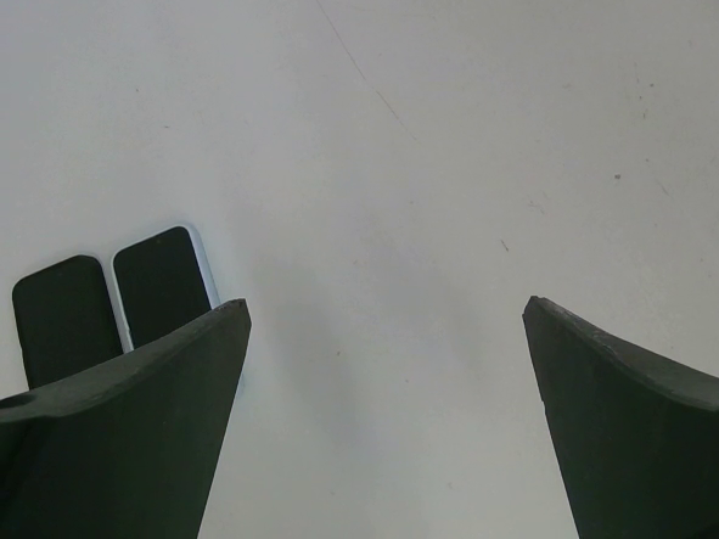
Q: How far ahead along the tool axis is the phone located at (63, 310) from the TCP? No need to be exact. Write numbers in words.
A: twelve centimetres
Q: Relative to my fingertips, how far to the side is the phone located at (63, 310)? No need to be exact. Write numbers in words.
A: left twenty-six centimetres
